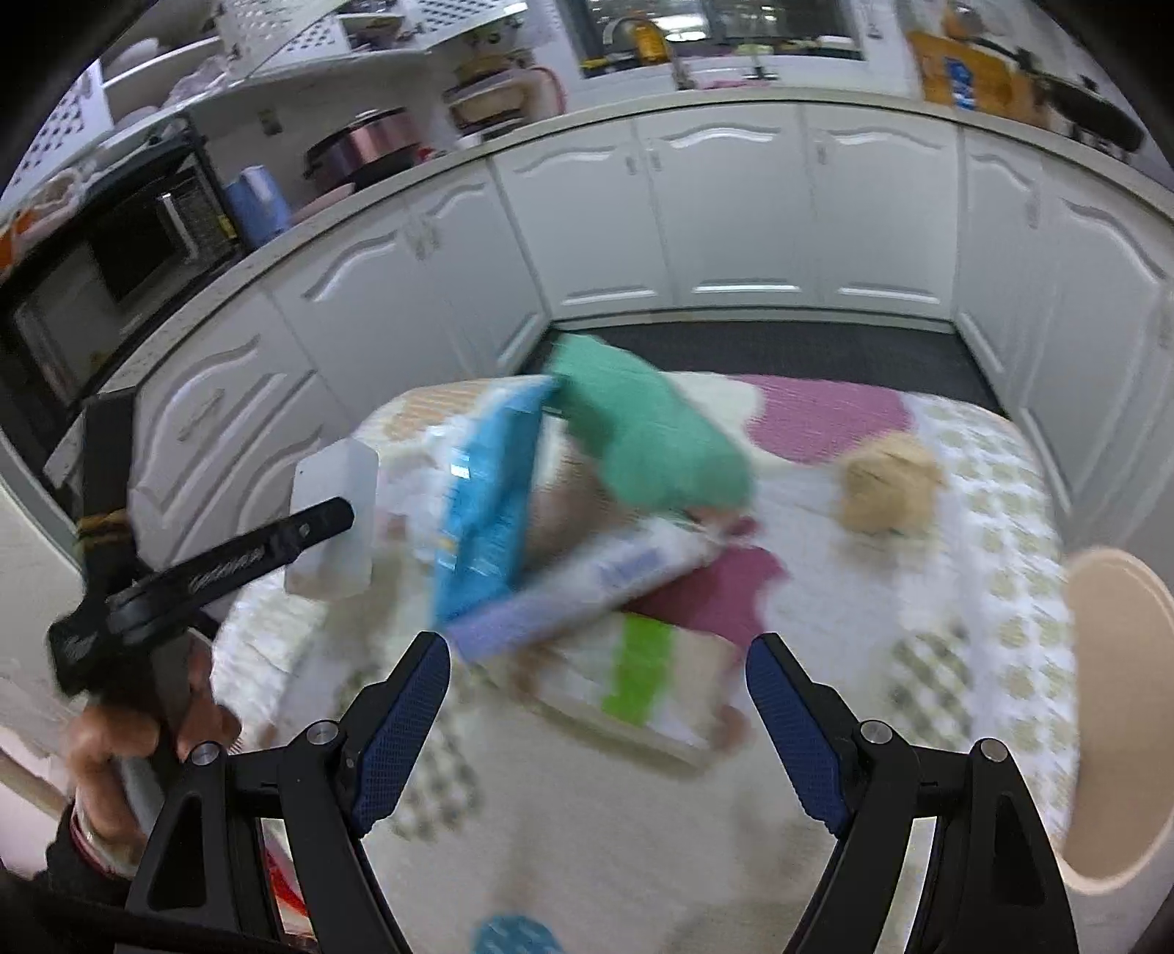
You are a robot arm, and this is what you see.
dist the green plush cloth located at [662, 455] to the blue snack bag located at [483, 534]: 0.086 m
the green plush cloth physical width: 0.055 m
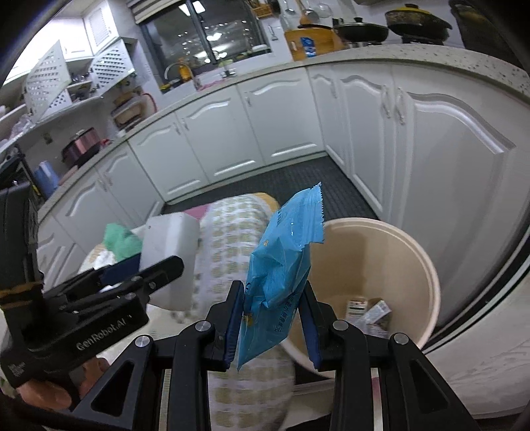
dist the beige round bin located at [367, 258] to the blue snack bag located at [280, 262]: 0.343 m
